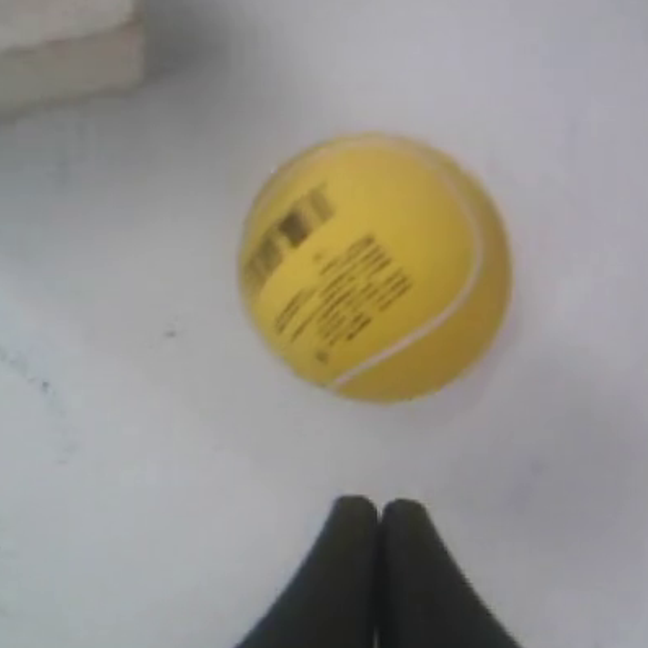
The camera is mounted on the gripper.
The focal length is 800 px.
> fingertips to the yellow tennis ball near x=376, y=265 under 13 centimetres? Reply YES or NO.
YES
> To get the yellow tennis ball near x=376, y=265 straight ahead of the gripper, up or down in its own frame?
up
